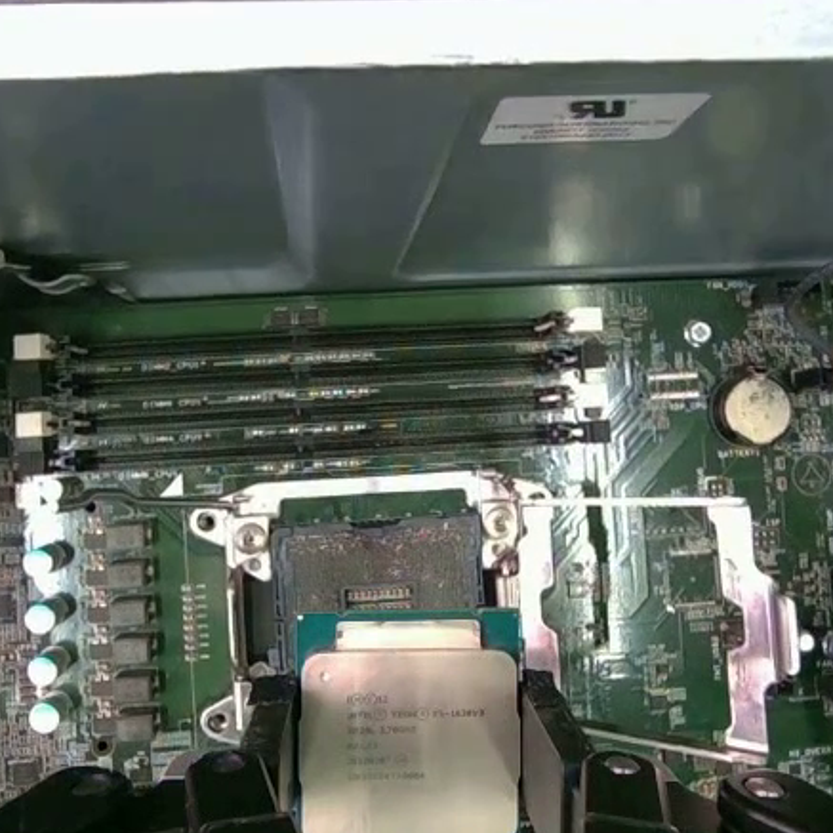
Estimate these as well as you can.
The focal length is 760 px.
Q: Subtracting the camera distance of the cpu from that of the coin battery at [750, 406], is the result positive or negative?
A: positive
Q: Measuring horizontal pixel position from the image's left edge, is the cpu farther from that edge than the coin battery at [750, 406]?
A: no
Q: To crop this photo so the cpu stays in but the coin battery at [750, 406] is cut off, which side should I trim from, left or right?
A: right
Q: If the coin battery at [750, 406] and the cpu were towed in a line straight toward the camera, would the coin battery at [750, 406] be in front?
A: no
